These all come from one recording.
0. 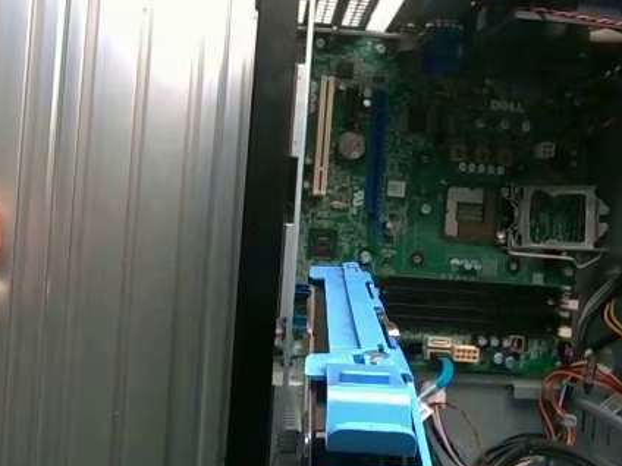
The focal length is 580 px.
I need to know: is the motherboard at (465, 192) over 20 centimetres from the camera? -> yes
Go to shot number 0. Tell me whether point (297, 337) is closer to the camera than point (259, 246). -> no
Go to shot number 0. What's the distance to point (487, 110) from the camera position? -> 43.7 centimetres
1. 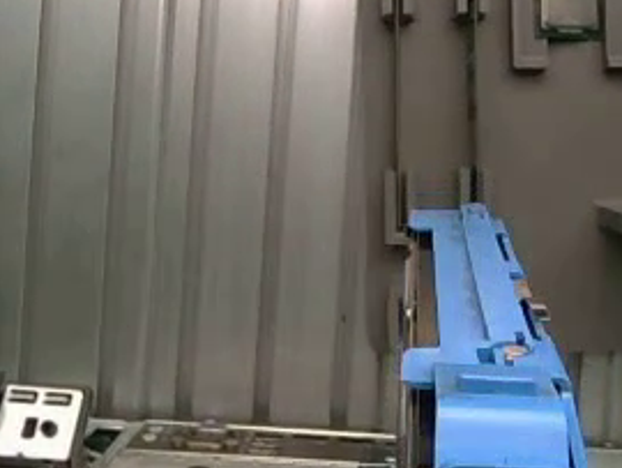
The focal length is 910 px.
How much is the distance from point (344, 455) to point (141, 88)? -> 20.5 centimetres
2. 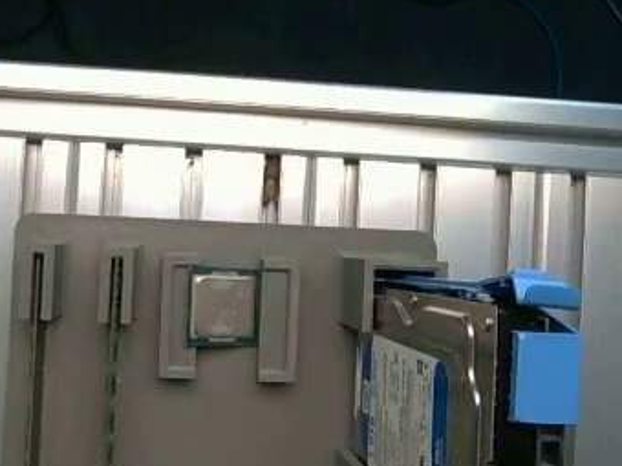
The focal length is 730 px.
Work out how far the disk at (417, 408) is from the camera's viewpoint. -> 27.1 centimetres
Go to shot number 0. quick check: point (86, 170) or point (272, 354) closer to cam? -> point (272, 354)
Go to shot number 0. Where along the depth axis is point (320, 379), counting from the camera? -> 13.2 centimetres
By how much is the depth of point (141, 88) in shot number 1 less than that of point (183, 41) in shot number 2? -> 69.6 centimetres
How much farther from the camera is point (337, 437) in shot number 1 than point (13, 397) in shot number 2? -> 13.2 centimetres
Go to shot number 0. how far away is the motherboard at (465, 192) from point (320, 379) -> 32.9 centimetres
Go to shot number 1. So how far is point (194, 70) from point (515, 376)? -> 36.7 centimetres
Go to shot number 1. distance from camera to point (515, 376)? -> 12.1 centimetres
